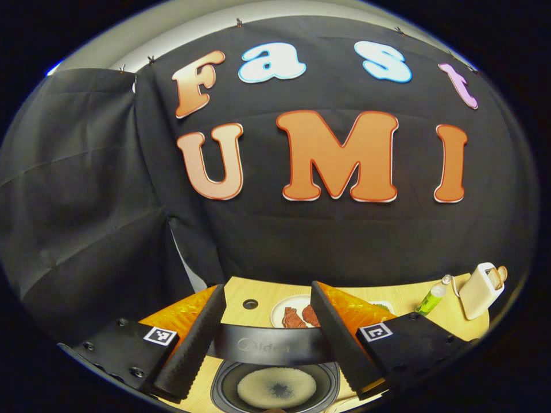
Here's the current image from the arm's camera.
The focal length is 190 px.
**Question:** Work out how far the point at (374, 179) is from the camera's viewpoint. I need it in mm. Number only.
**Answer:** 497

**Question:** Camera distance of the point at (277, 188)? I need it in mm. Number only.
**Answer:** 609

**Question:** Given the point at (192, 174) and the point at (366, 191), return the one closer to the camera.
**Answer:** point at (366, 191)

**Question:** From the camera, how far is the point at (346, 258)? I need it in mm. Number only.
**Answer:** 614

